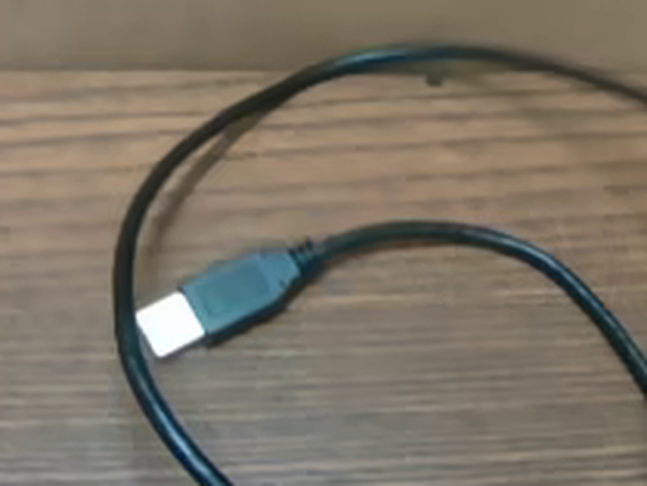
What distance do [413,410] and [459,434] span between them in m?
0.01

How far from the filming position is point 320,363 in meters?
0.25

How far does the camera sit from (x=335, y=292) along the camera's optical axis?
10.24 inches

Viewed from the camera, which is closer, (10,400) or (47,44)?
(10,400)

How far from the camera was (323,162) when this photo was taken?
286mm

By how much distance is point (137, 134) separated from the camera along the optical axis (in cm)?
28.6

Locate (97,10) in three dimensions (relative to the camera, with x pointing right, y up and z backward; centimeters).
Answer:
(-6.3, 6.5, -28.8)

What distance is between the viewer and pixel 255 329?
252 millimetres

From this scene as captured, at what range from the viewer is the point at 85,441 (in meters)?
0.23

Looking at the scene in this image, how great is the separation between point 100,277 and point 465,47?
12.9cm

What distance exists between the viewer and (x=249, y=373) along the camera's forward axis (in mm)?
245

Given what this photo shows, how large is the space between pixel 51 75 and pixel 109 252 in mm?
66

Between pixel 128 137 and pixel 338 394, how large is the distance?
0.10 m

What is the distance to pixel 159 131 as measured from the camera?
28.8 cm

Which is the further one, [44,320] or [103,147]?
[103,147]

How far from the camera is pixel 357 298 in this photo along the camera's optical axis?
0.853 ft

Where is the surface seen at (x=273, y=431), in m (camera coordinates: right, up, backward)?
(-0.011, -0.044, -0.236)

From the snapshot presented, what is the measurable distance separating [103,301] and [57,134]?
5.7 centimetres

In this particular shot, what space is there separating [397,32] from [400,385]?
11.3cm

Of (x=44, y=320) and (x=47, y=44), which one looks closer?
(x=44, y=320)

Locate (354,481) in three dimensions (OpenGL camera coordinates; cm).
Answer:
(0.8, -5.5, -23.0)
